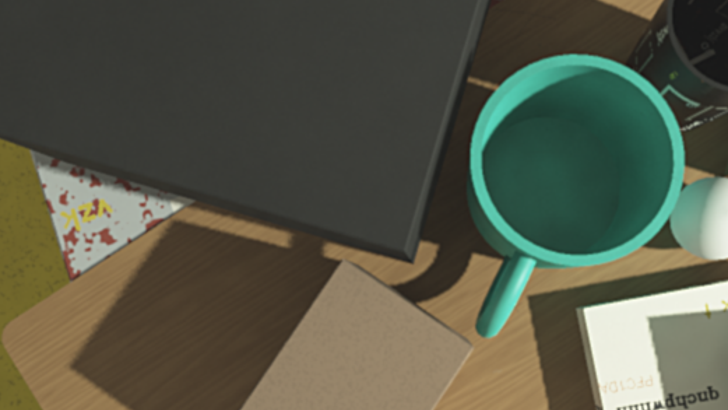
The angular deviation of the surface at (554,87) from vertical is 1°.
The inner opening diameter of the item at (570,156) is 8 cm.
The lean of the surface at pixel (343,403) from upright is 90°.
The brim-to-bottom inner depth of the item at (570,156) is 8 cm.
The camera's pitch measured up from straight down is 9°.
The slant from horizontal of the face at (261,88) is 0°.
